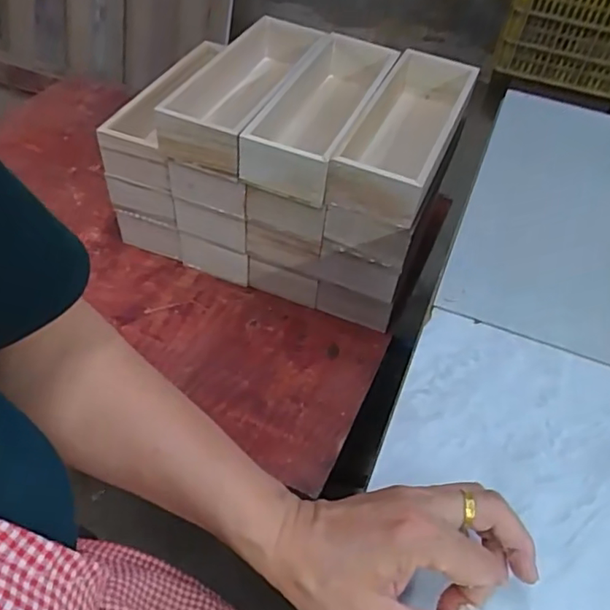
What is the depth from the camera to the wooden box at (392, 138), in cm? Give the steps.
Opposite edges: (433, 55), (360, 212)
Physical size parallel to the image plane ≈ 21.0 cm
Apparent size = √((433 - 360)² + (212 - 55)²) = 173 px
Focal length ≈ 570 px
Depth = focal length × physical size / apparent size = 570 × 21.0 / 173 = 69.2 cm
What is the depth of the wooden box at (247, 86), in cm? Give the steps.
Opposite edges: (273, 17), (182, 161)
Physical size parallel to the image plane ≈ 21.9 cm
Apparent size = √((273 - 182)² + (161 - 17)²) = 170 px
Depth = focal length × physical size / apparent size = 570 × 21.9 / 170 = 73.4 cm
